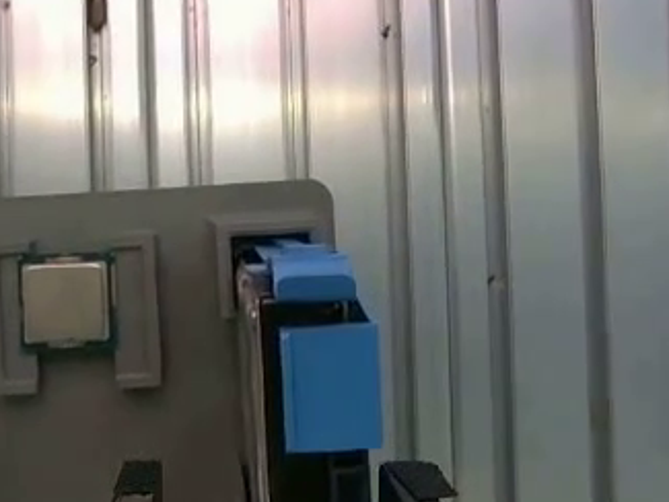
camera to the spot at pixel (379, 95) distance pls
Answer in cm. Digits only.
=> 33.5
How far from the camera would you say the spot at pixel (21, 389) is, in cm? Digits only.
=> 30.1
What is the distance between the spot at pixel (328, 338) and the spot at pixel (180, 118), measured point to point, in cm? Digits only.
=> 17.6
Camera distance of the spot at pixel (632, 122), in cm? Digits only.
=> 35.1
What distance is the spot at pixel (180, 118) from the camera at, in cm? Digits only.
=> 32.2
